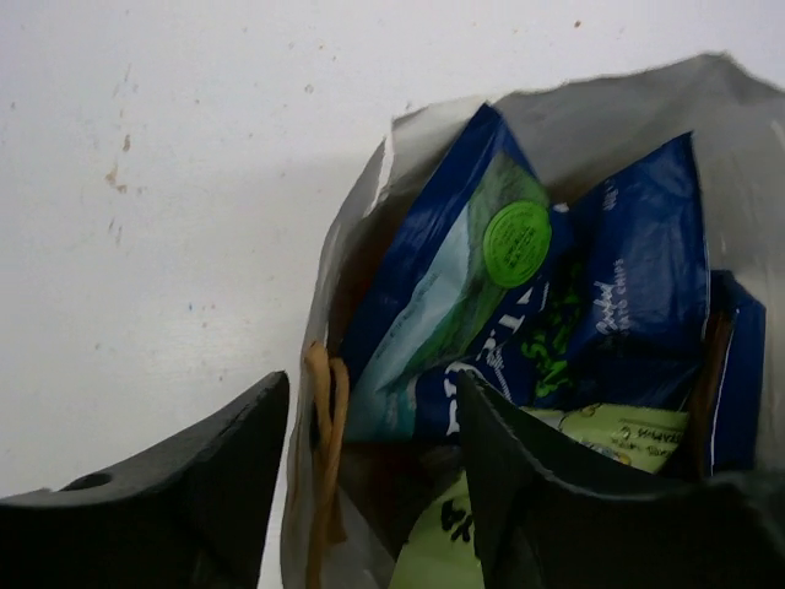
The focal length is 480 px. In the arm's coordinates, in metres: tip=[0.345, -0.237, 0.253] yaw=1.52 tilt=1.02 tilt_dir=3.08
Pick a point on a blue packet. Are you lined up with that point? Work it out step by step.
Blue packet: pixel (481, 239)
Spot straight below the gripper: (374, 377)
Error right in the picture ~ 0.032 m
Error up in the picture ~ 0.042 m
Picture right, in the arm's axes = (cos(yaw), sin(yaw)) = (cos(1.52), sin(1.52)) = (0.051, 0.999)
Picture up, in the arm's axes = (-sin(yaw), cos(yaw)) = (-0.999, 0.051)
Move = error right * picture right + error up * picture up = 0.032 * (0.051, 0.999) + 0.042 * (-0.999, 0.051) = (-0.040, 0.034) m
New position = tip + move = (0.345, -0.237) + (-0.040, 0.034) = (0.305, -0.203) m
Distance to move = sqrt((-0.040)**2 + 0.034**2) = 0.052 m
Lined up (within 0.02 m)? 0.052 >= 0.02, so no
